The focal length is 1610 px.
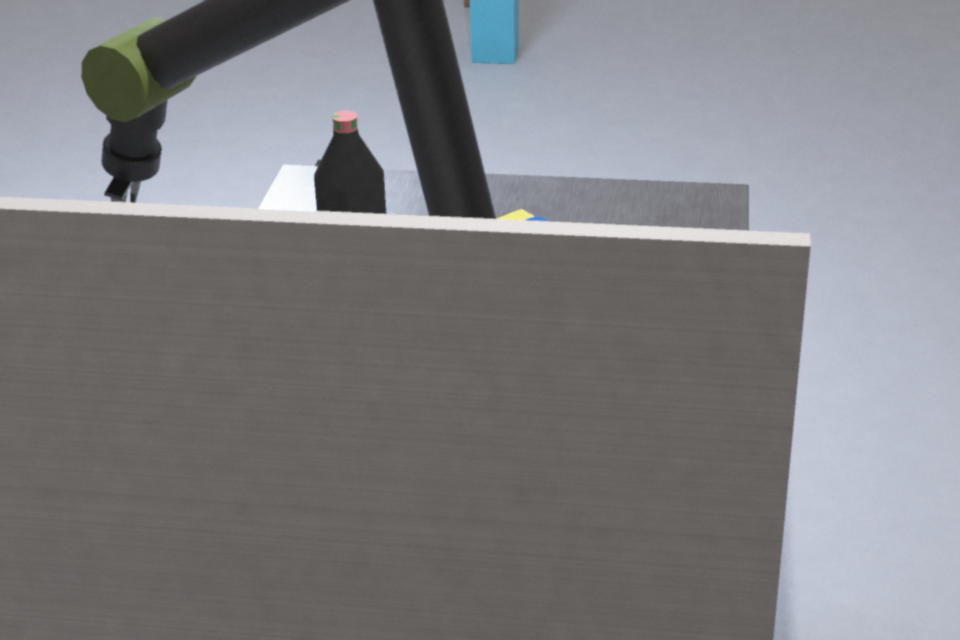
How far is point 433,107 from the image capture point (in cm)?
170.5

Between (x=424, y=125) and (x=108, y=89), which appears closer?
(x=424, y=125)

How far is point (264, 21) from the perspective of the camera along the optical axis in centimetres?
174.7

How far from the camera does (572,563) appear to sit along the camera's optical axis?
1378mm

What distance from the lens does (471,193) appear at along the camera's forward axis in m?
1.75

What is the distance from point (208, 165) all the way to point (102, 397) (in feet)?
9.38

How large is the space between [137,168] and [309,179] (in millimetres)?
586

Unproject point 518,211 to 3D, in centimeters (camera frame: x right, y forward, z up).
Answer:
(5.6, 235.4, 15.8)

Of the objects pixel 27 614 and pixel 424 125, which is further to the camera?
pixel 424 125

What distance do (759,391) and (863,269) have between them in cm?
244.0

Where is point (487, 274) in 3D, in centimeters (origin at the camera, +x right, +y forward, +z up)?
(0.6, 124.3, 3.5)

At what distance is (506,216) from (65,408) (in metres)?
1.07

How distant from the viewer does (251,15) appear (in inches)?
68.77

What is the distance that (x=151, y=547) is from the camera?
143.6 cm

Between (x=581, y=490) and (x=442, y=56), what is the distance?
560 mm

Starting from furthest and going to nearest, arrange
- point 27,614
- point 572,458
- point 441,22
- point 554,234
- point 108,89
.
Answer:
point 108,89 > point 441,22 > point 27,614 > point 572,458 > point 554,234

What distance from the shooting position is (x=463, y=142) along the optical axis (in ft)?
5.67

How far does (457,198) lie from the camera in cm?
174.7

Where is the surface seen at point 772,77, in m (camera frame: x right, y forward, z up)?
(0.828, 4.568, 0.686)

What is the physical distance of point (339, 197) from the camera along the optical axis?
1972 mm

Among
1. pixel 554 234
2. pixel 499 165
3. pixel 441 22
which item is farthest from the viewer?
pixel 499 165

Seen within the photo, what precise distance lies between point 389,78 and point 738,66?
3.294 ft
